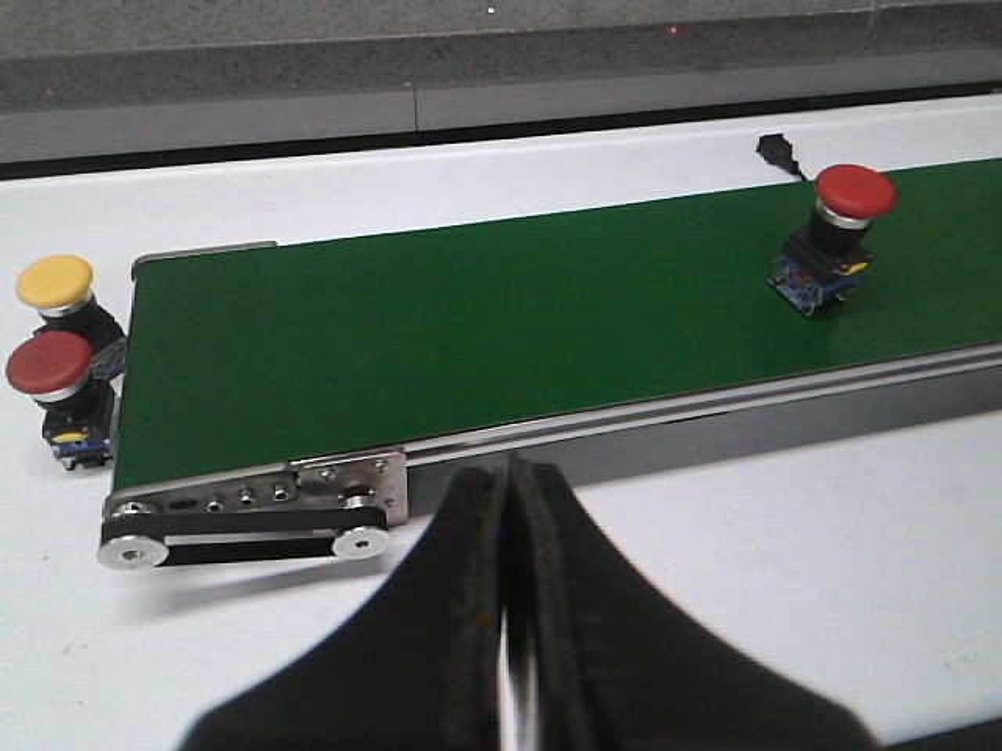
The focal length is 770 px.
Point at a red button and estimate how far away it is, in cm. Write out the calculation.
Position in the image: (854, 191)
Endpoints: (818, 191), (894, 191)
Size in pixels = 894 − 818 = 76 px
Physical size ≈ 3.5 cm
Distance = focal length × physical size / size in pixels = 770 × 3.5 / 76 = 35.5 cm
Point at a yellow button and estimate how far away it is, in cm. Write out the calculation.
Position in the image: (57, 280)
Endpoints: (18, 281), (90, 281)
Size in pixels = 90 − 18 = 72 px
Physical size ≈ 3.7 cm
Distance = focal length × physical size / size in pixels = 770 × 3.7 / 72 = 39.6 cm
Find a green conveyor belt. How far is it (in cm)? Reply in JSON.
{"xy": [384, 340], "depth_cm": 40.4}
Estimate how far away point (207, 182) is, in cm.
59.1
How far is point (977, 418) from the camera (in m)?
0.47
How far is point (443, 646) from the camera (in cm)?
7.0
